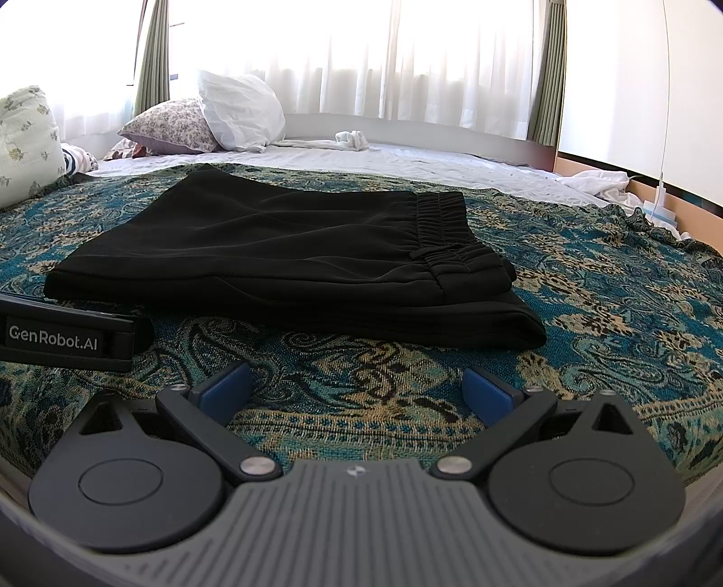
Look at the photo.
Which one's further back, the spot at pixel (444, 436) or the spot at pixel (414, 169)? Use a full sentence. In terms of distance to the camera, between the spot at pixel (444, 436) and the spot at pixel (414, 169) the larger belongs to the spot at pixel (414, 169).
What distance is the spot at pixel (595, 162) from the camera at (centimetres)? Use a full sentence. The camera is separated from the spot at pixel (595, 162) by 112.8 cm.
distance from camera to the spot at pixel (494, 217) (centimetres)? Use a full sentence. The range from the camera to the spot at pixel (494, 217) is 44.9 cm.
